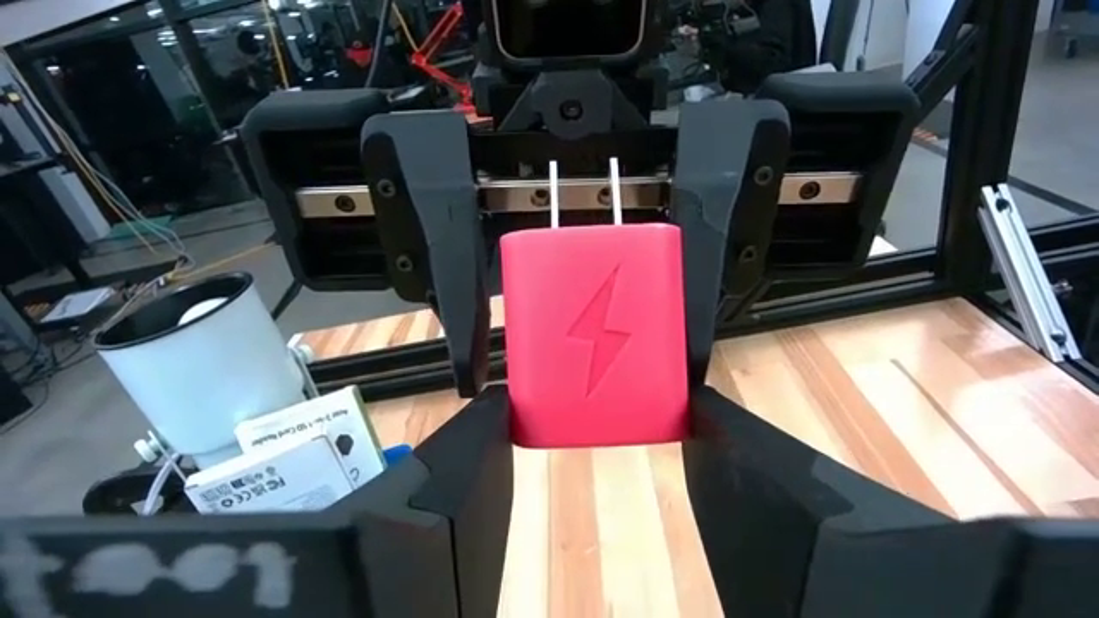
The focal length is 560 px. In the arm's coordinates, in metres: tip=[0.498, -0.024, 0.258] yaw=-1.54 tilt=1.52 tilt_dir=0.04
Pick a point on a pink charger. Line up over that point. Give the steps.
Pink charger: pixel (593, 275)
Spot straight below the gripper: (604, 411)
Gap right in the picture ~ 0.003 m
Gap up in the picture ~ -0.001 m
Picture right, in the arm's axes = (cos(yaw), sin(yaw)) = (cos(-1.54), sin(-1.54)) = (0.031, -1.000)
Picture up, in the arm's axes = (-sin(yaw), cos(yaw)) = (1.000, 0.031)
Move = gap right * picture right + gap up * picture up = 0.003 * (0.031, -1.000) + (-0.001) * (1.000, 0.031) = (-0.001, -0.003) m
Goal = tip + move = (0.498, -0.024) + (-0.001, -0.003) = (0.497, -0.027) m
Distance to move = sqrt((-0.001)**2 + (-0.003)**2) = 0.003 m
Already lined up (within 0.02 m)? 0.003 < 0.02, so yes
